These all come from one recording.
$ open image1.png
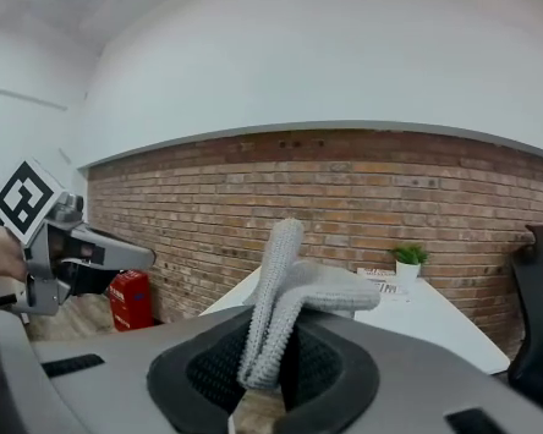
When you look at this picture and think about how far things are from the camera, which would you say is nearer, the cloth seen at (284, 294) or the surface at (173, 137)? cloth seen at (284, 294)
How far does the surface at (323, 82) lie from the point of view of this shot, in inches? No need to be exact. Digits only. 27
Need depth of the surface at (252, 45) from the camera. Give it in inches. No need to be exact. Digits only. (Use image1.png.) 31
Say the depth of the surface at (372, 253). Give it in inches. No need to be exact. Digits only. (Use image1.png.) 32
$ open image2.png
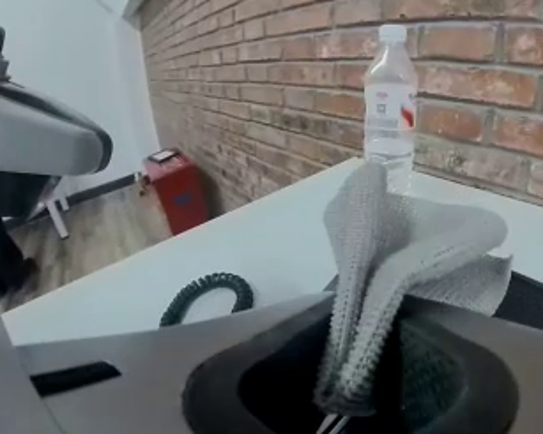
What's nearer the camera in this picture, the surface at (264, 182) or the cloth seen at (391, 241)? cloth seen at (391, 241)
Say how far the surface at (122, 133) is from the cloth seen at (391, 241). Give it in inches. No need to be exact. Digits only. 106
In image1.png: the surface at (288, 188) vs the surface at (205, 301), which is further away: surface at (205, 301)
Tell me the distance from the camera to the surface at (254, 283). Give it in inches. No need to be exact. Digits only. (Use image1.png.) 29
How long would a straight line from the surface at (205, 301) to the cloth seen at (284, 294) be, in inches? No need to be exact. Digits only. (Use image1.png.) 48
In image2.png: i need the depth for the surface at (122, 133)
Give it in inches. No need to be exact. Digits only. 91
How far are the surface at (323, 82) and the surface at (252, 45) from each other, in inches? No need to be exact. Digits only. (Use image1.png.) 19
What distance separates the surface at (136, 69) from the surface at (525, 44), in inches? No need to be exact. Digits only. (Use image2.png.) 102
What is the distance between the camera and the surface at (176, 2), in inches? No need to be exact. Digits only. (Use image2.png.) 42
